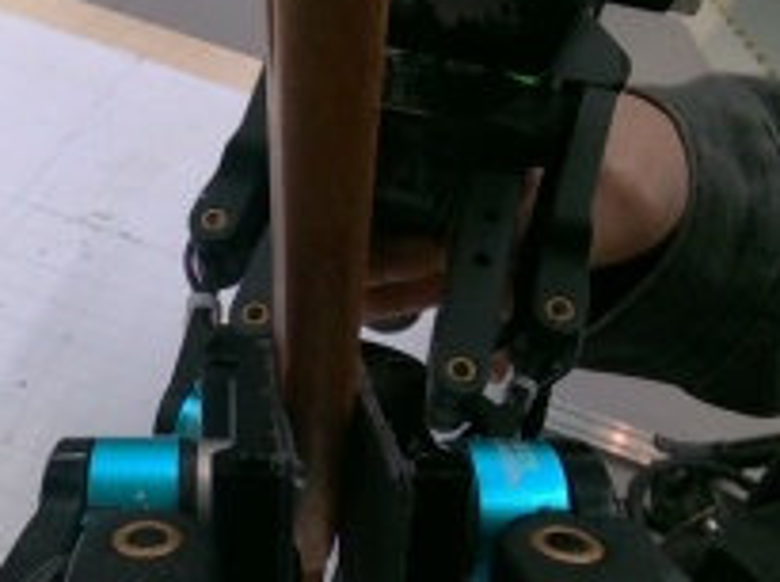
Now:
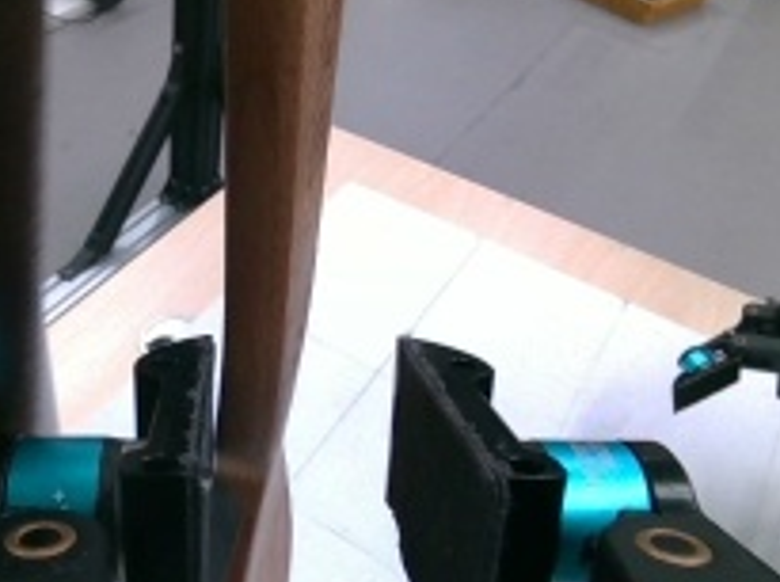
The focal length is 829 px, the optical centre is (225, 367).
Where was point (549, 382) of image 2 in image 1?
[33, 127]
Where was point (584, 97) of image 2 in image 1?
[180, 26]
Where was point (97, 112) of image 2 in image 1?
out of view
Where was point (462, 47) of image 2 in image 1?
out of view
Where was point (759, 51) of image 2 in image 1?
out of view
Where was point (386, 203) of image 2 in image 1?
out of view
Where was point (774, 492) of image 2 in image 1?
hidden
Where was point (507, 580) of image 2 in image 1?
on the gripper
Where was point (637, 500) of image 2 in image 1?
on the gripper
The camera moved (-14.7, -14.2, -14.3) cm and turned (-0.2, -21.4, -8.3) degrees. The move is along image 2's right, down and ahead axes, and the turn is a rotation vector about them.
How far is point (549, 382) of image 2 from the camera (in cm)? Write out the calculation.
Same point in image 1: (33, 127)
Lens distortion: small
Corrected for the turn = (33, 127) rotated by (0.2, 21.4, 8.3) degrees = (382, 123)
Disparity in y = 123 - 382 = -259 px
Pixels from centre = 123 - 367 = -244 px
Depth = (focal length · move down - pixels from centre · move ahead) / disparity = (829 · (-14.2) - (-244) · (-14.3)) / (-259) = (-11771.8 - 3489.2) / (-259) = -15261 / (-259) = 58.9 cm
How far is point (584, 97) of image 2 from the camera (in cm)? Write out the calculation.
Same point in image 1: (180, 26)
Lens distortion: small
Corrected for the turn = (180, 26) rotated by (0.2, 21.4, 8.3) degrees = (553, 21)
Disparity in y = 21 - 97 = -76 px
Pixels from centre = 21 - 367 = -346 px
Depth = (focal length · move down - pixels from centre · move ahead) / disparity = (829 · (-14.2) - (-346) · (-14.3)) / (-76) = (-11771.8 - 4947.8) / (-76) = -16719.6 / (-76) = 220.0 cm
